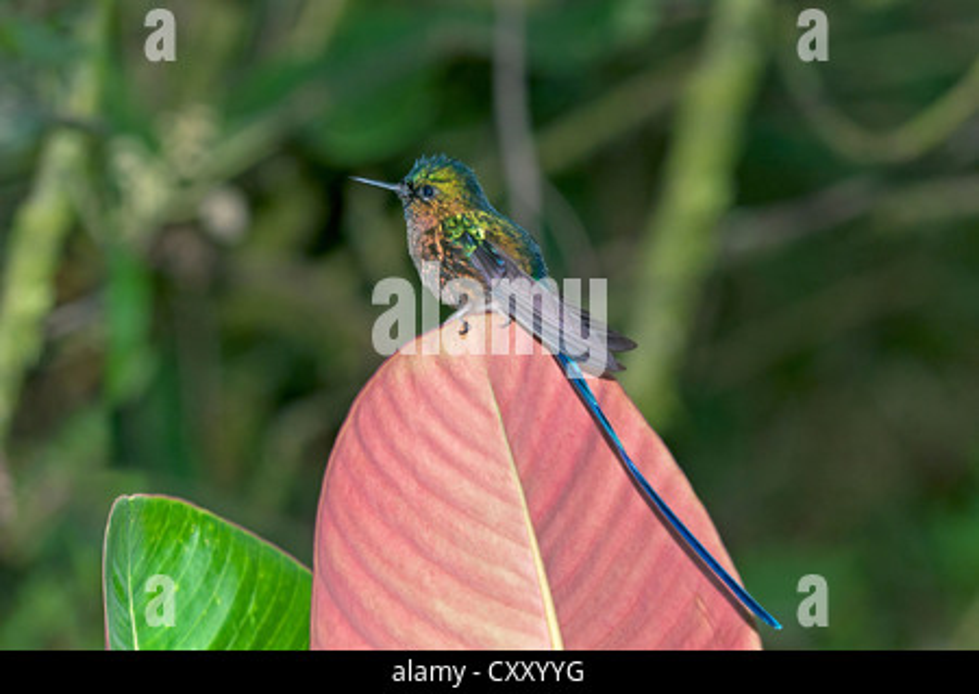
In camera coordinates, the large pink leaf at pixel (503,514) has a depth of 463 mm.
The estimated distance from the hummingbird at pixel (523,294) to the large pink leaf at pixel (503,514) is 58 mm.
The hummingbird at pixel (523,294) appears at a camera distance of 484 mm.
